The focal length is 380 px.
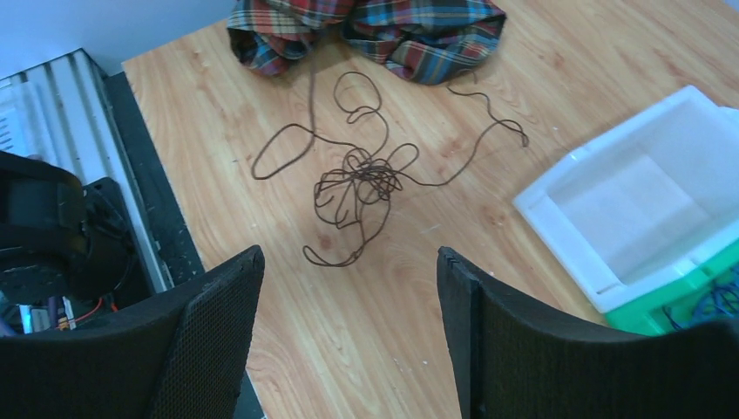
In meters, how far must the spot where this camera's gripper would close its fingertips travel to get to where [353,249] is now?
0.219

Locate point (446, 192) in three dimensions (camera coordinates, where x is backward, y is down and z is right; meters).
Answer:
(-0.387, -0.015, 0.083)

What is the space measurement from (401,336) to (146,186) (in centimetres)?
32.6

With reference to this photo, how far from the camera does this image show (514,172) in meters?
0.393

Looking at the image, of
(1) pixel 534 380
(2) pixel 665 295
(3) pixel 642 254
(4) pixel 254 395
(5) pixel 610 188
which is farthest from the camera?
(5) pixel 610 188

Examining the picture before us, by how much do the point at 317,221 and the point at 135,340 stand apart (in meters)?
0.314

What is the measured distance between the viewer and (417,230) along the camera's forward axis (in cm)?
37.2

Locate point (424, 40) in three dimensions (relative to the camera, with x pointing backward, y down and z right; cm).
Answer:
(-43.8, -19.5, 6.9)

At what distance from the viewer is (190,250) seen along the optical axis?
0.392 metres

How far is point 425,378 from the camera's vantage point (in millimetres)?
320

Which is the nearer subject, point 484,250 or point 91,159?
point 484,250

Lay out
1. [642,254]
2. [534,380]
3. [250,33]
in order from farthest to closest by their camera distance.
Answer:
[250,33]
[642,254]
[534,380]

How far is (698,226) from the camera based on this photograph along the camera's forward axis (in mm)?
358

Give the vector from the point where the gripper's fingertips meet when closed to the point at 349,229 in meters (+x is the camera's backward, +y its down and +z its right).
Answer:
(-0.226, 0.002, -0.010)

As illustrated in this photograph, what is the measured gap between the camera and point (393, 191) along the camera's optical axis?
1.278ft

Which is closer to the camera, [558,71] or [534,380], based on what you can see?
[534,380]

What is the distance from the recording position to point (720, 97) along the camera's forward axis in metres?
0.419

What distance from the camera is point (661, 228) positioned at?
361 mm

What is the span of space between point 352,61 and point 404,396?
1.217ft

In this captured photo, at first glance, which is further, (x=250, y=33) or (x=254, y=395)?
(x=250, y=33)

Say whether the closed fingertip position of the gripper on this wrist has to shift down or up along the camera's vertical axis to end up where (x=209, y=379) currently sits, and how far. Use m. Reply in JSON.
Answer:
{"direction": "down", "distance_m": 0.025}

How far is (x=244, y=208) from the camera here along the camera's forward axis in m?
0.388

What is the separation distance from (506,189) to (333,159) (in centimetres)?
18.5

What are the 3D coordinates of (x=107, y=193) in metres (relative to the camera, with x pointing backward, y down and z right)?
(-0.390, -0.015, -0.272)

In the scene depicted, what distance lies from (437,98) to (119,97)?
0.396m

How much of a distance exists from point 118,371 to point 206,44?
1.661 feet

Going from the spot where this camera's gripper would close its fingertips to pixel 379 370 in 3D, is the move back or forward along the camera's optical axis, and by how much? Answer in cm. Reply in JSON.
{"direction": "forward", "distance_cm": 17.5}
